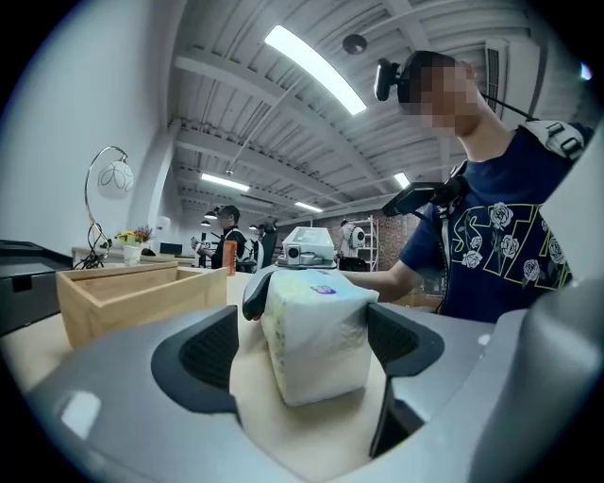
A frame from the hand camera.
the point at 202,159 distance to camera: 312 centimeters
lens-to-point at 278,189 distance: 484 centimeters
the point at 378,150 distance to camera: 269 centimeters
